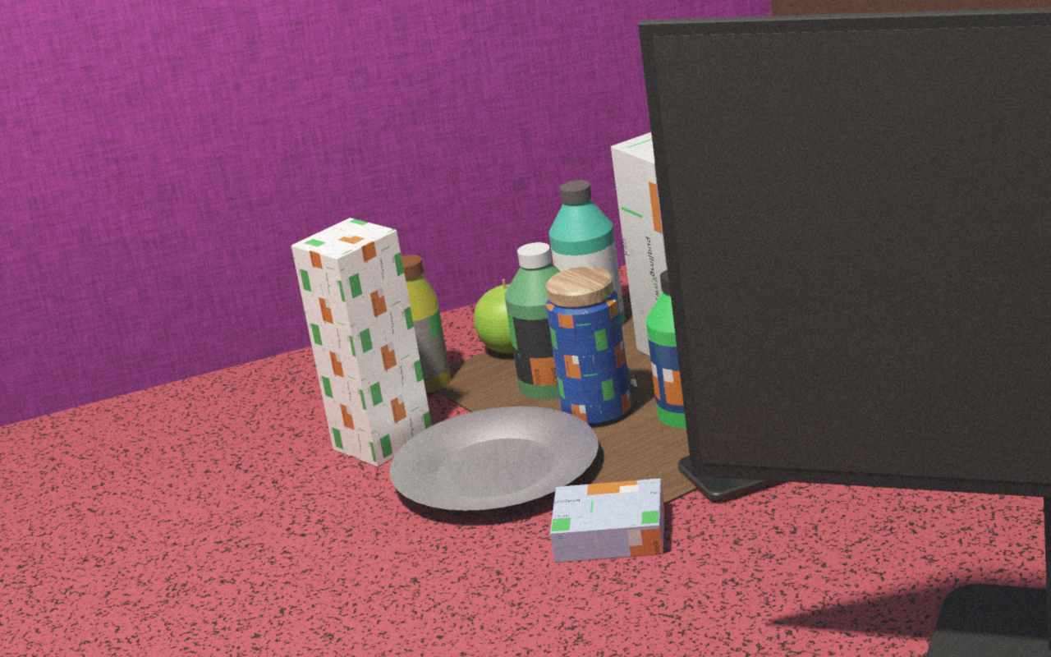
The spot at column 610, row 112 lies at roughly 2.26 meters from the camera.
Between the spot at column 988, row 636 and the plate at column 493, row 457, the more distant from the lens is the plate at column 493, row 457.
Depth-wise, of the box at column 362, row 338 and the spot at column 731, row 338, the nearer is the spot at column 731, row 338.
